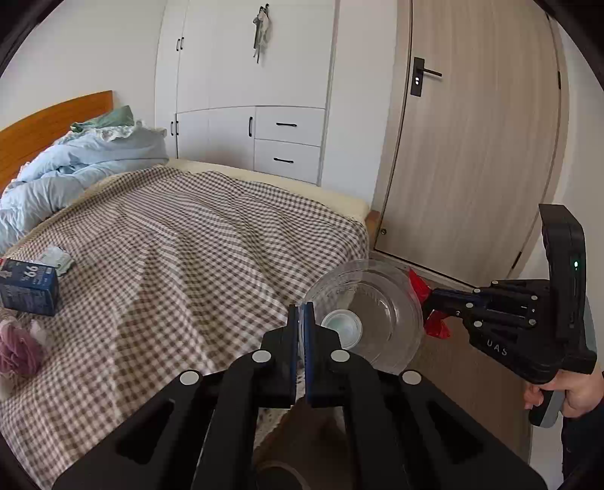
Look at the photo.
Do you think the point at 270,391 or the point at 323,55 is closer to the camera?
The point at 270,391.
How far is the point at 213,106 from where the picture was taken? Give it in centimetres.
125.4 cm.
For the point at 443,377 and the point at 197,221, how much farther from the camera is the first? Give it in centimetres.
16.1 cm.
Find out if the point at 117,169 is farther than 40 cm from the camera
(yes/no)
Yes.
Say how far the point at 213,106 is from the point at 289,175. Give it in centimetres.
75.4 cm.
